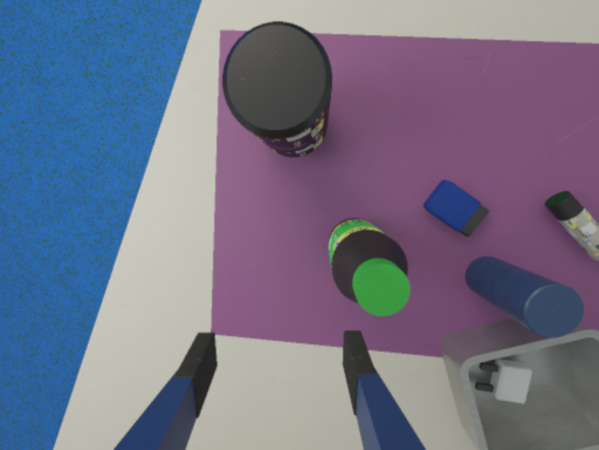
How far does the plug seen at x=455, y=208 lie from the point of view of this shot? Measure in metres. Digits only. 0.279
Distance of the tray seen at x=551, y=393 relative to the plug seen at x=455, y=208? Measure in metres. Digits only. 0.221
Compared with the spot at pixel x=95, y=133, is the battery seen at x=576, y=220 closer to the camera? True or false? True
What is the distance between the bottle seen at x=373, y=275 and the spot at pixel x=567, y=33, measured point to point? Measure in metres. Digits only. 0.302
